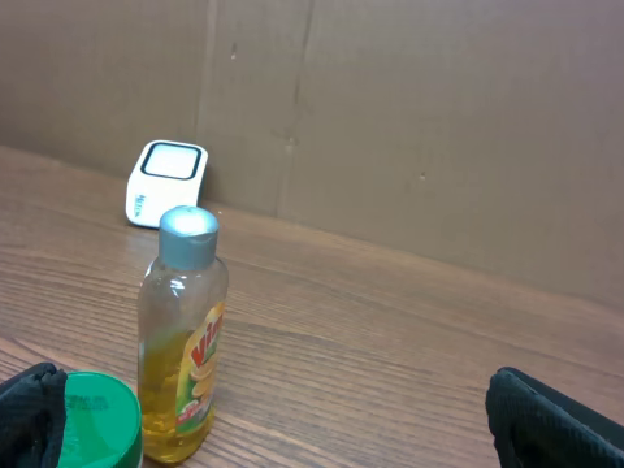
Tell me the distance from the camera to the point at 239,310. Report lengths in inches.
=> The point at 239,310 sits 17 inches from the camera.
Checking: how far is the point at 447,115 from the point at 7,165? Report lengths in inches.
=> Measured point to point, the point at 447,115 and the point at 7,165 are 26 inches apart.
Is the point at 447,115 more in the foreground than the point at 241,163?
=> Yep.
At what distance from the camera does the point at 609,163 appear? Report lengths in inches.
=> The z-distance from the camera to the point at 609,163 is 21 inches.
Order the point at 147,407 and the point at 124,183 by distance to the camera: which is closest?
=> From the camera's viewpoint, the closer of the point at 147,407 and the point at 124,183 is the point at 147,407.
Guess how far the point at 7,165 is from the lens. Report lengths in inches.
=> In camera coordinates, the point at 7,165 has a depth of 25 inches.
